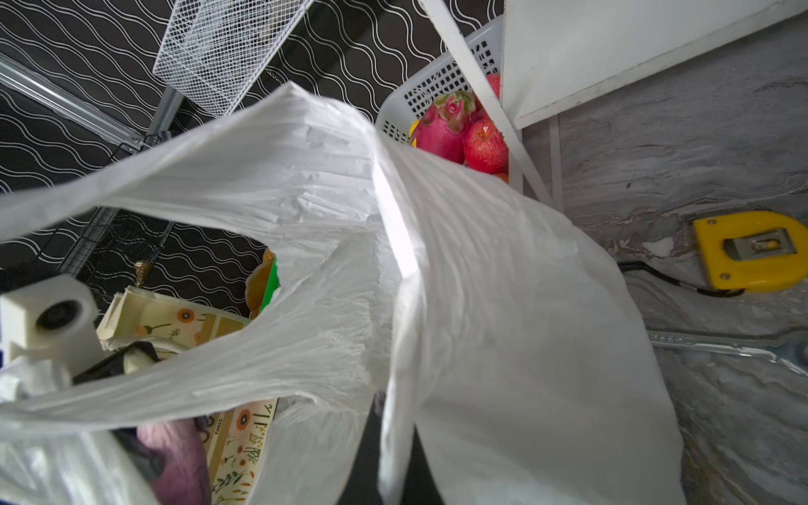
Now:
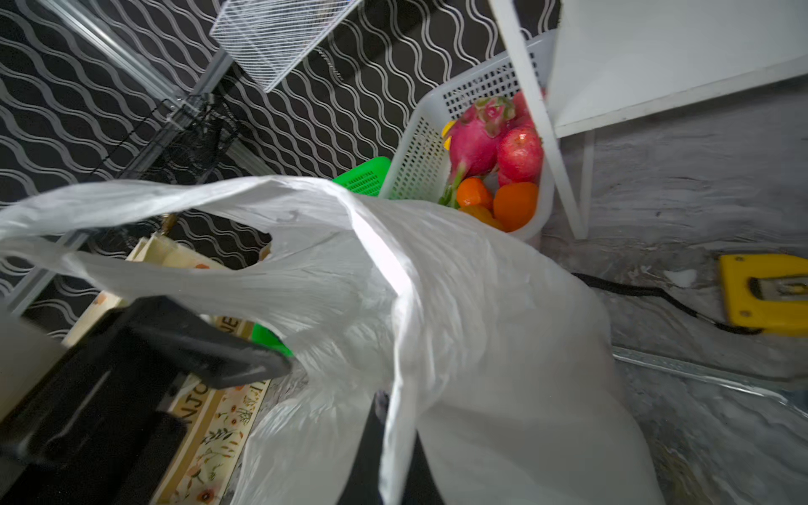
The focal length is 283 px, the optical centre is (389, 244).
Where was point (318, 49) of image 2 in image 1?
[271, 69]
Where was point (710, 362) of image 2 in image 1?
[698, 329]
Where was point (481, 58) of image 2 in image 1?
[436, 53]
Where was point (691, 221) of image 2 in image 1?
[661, 189]
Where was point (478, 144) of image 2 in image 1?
[443, 143]
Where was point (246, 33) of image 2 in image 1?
[191, 66]
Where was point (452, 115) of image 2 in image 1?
[416, 114]
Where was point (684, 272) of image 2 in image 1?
[661, 241]
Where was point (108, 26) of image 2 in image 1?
[48, 79]
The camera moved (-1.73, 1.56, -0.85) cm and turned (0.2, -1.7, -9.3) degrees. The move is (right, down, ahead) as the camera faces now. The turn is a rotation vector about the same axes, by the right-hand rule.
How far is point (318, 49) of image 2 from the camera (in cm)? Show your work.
In image 1: (271, 69)
Lens distortion: small, but non-square pixels can throw off triangulation
Depth by eye ≈ 55.7 cm
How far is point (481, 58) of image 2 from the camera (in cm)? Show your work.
In image 1: (436, 53)
Lens distortion: small, but non-square pixels can throw off triangulation
Depth by eye ≈ 48.9 cm
